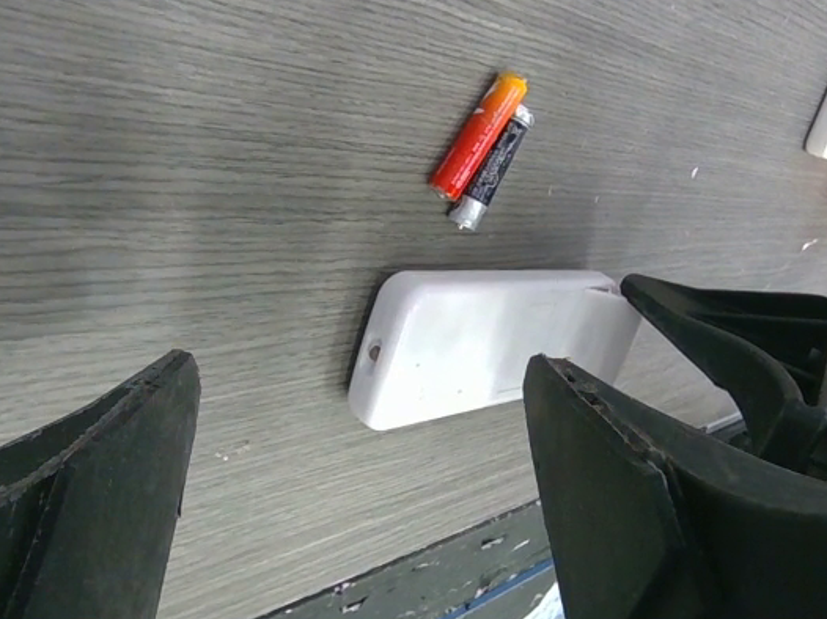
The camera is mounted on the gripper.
Q: Which side would I find the red-orange battery on relative to my fingers, left or right?
A: right
Q: gripper pushed 37 mm where it points... still short of the red-orange battery? Yes or no?
A: yes
